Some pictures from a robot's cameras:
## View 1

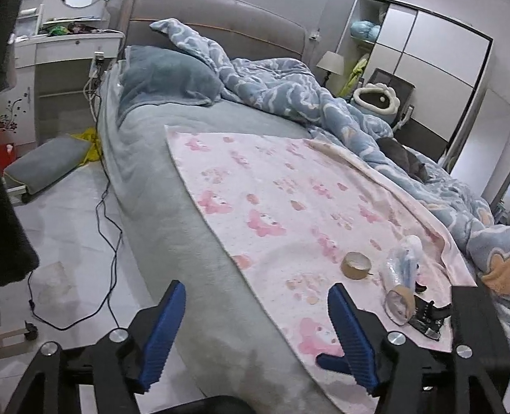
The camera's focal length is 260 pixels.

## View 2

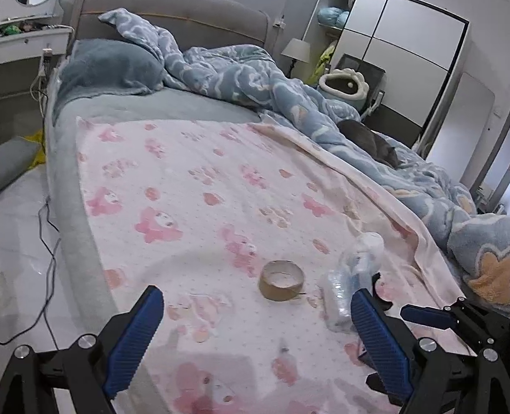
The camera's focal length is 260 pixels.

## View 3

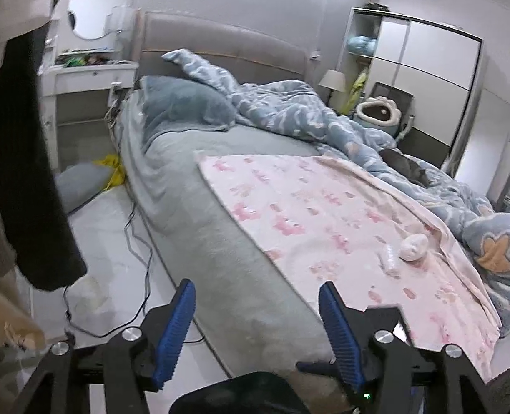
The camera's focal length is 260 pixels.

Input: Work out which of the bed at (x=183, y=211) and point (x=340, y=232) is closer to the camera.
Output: point (x=340, y=232)
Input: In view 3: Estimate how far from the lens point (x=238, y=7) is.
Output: 157.1 cm
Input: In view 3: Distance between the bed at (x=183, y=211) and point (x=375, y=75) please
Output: 250.6 cm
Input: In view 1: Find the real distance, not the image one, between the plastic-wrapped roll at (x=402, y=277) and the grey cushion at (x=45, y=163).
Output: 135.2 cm
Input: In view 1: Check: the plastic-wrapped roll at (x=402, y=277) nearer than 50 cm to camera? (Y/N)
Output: Y
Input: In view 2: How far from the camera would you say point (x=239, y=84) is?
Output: 86.0 cm
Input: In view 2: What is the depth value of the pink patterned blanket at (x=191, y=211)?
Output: 33.2 cm
